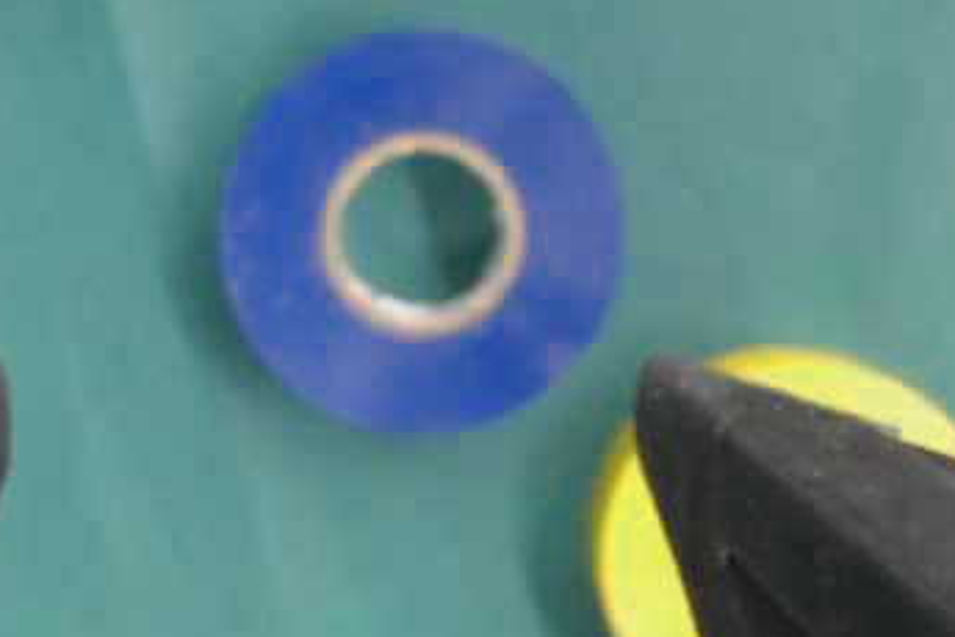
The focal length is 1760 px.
Looking at the glossy blue tape, how wide is it? Use metres. Digits only.

0.075

distance from camera to the glossy blue tape? Use metres. Digits only.

0.343

